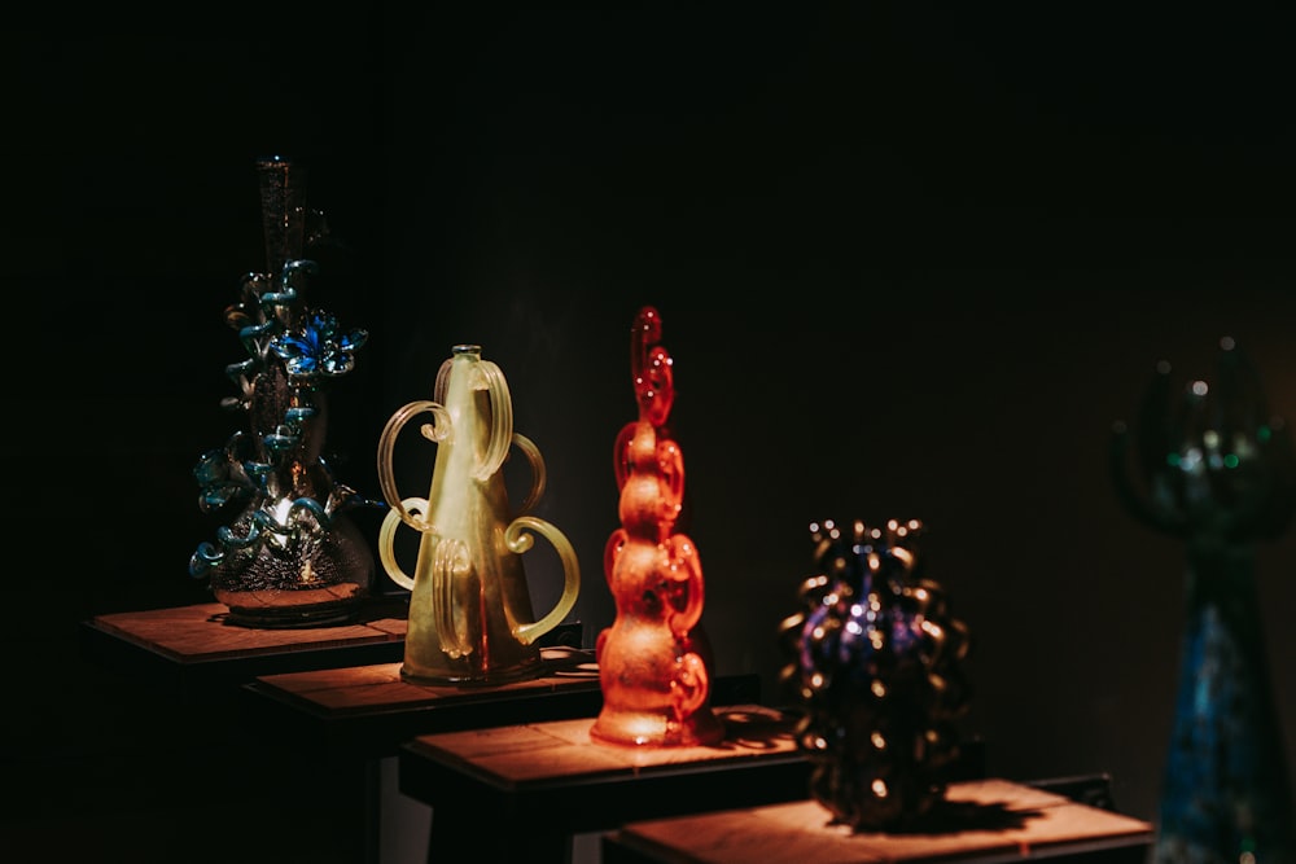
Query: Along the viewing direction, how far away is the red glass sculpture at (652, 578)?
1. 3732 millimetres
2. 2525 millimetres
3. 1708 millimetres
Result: 2
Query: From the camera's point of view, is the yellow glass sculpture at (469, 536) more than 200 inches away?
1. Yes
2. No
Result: 2
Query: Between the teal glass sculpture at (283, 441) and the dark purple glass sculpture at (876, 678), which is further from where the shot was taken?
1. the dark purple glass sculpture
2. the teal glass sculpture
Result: 2
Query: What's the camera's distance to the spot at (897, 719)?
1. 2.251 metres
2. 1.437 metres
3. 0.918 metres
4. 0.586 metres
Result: 1
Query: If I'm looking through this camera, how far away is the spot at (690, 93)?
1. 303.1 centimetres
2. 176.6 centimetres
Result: 1
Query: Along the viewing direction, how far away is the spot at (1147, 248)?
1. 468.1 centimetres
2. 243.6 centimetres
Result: 2
